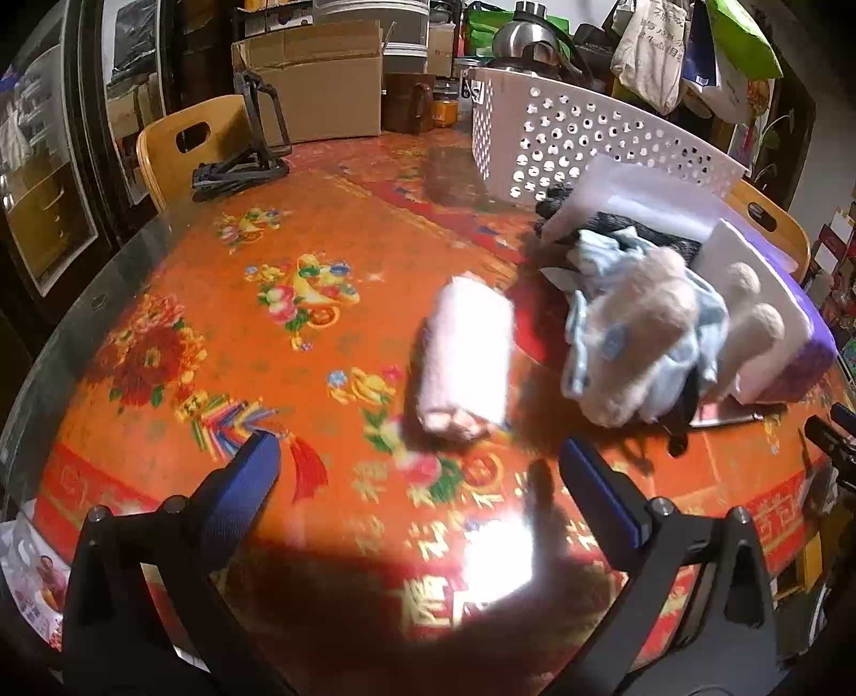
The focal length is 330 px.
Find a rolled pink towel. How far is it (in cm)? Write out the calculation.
Location: (464, 355)
Edges: (422, 353), (511, 364)
Apparent span = sqrt((511 - 422)^2 + (364 - 353)^2) = 90 px
Actual span ≈ 3.5 cm
Depth = focal length * actual span / apparent span = 330 * 3.5 / 90 = 12.8 cm
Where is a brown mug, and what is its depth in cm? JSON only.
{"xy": [409, 101], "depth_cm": 43.2}
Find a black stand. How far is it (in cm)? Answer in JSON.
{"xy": [246, 156], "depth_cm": 29.8}
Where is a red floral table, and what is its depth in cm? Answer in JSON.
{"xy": [241, 342], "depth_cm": 15.4}
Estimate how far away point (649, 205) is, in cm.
14.4
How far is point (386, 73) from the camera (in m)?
0.410
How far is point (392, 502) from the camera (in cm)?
10.7
